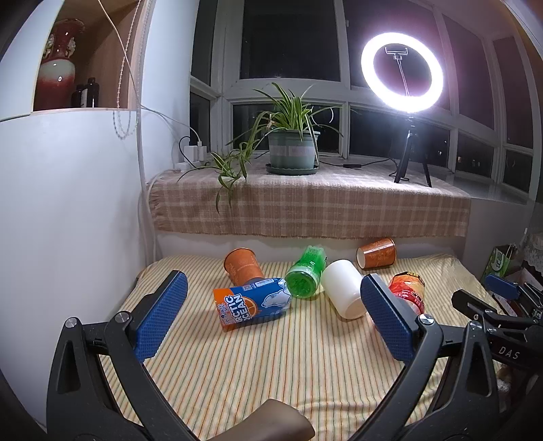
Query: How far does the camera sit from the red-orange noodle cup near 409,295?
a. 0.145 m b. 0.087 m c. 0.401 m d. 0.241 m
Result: d
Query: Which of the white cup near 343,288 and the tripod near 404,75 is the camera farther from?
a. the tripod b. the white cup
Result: a
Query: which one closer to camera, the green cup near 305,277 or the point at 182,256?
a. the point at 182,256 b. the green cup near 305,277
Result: b
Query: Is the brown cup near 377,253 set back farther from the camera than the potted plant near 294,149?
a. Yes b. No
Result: b
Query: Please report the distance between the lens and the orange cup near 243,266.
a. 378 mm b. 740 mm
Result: a
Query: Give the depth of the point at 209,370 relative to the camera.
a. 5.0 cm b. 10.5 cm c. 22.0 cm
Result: c
